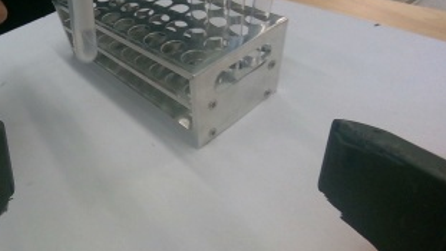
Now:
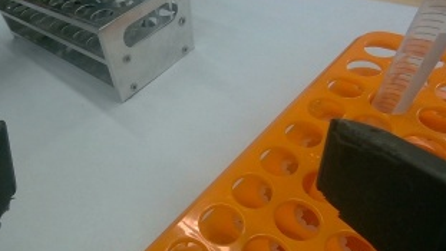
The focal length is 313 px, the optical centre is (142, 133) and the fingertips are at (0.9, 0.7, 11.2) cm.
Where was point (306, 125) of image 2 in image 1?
out of view
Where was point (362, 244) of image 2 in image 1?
out of view
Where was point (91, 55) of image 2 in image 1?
[172, 95]
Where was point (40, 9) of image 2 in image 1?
[119, 38]
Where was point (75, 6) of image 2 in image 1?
[159, 40]
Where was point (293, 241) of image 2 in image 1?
out of view
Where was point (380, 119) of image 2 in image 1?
out of view
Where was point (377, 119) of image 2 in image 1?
out of view
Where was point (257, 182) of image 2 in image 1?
out of view
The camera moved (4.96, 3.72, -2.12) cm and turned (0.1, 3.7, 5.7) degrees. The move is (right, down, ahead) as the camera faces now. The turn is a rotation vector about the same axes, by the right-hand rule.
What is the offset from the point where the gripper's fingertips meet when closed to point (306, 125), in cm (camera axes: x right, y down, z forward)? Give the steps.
Same point in image 1: out of view, so can't triangulate
Estimated depth ≈ 16.6 cm
Right of the camera = (x − centre x) × depth ÷ focal length = (306 − 142) × 16.6 ÷ 313 = 8.7 cm
Down from the camera = (y − centre y) × depth ÷ focal length = (125 − 133) × 16.6 ÷ 313 = -0.4 cm
From the fingertips = (right, down, depth) − fingertips = (8.7, -0.4, 16.6) − (0.9, 0.7, 11.2) = (7.8, -1.1, 5.4) cm
Between the fingers? no
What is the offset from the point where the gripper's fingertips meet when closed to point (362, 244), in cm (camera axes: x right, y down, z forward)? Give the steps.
Same point in image 1: out of view, so can't triangulate
Estimated depth ≈ 12.3 cm
Right of the camera = (x − centre x) × depth ÷ focal length = (362 − 142) × 12.3 ÷ 313 = 8.6 cm
Down from the camera = (y − centre y) × depth ÷ focal length = (244 − 133) × 12.3 ÷ 313 = 4.4 cm
From the fingertips = (right, down, depth) − fingertips = (8.6, 4.4, 12.3) − (0.9, 0.7, 11.2) = (7.7, 3.7, 1.1) cm
Between the fingers? no
